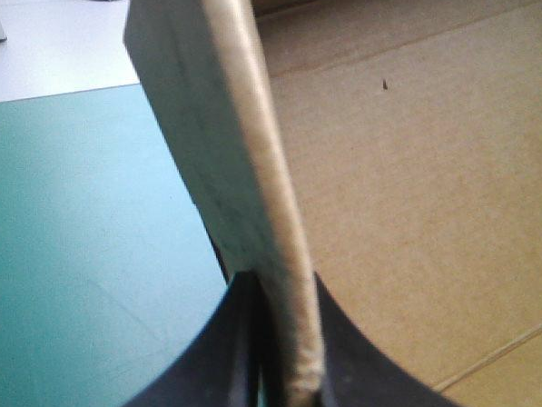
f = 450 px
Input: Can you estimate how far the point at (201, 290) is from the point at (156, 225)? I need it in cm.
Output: I'd say 7.9 cm.
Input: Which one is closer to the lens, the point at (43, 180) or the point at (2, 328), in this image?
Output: Closer: the point at (2, 328)
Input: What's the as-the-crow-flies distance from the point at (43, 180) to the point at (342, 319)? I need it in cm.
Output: Somewhere around 42.0 cm.
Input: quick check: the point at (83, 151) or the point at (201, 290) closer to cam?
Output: Looks like the point at (201, 290).
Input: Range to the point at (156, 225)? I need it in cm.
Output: Estimated at 42.6 cm.
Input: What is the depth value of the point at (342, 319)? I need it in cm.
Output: Roughly 9.0 cm.
